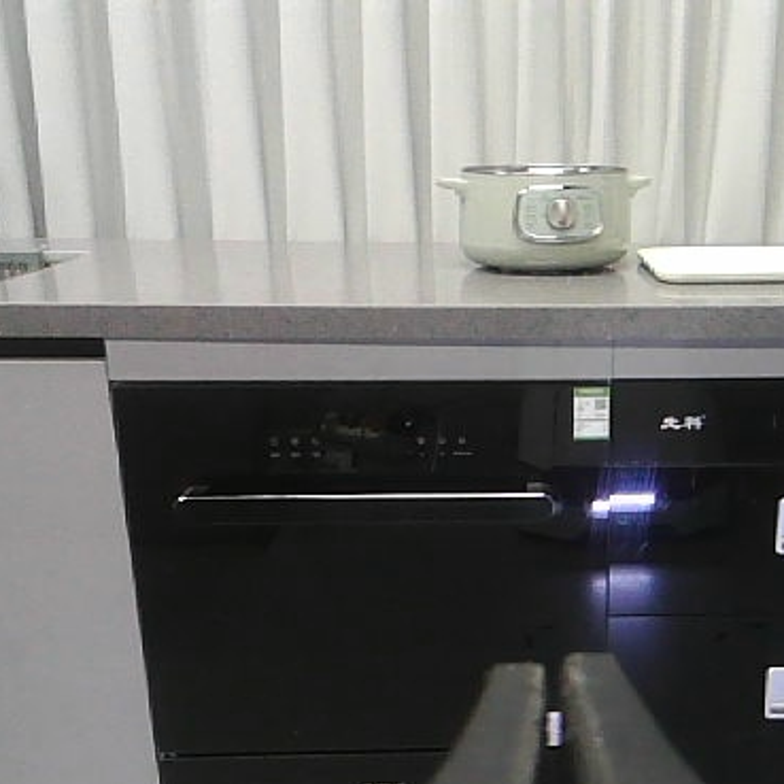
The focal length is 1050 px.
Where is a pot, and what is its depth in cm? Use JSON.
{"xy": [534, 217], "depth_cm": 139.1}
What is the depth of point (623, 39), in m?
1.736
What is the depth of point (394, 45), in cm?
172.5
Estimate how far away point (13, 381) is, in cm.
122.4
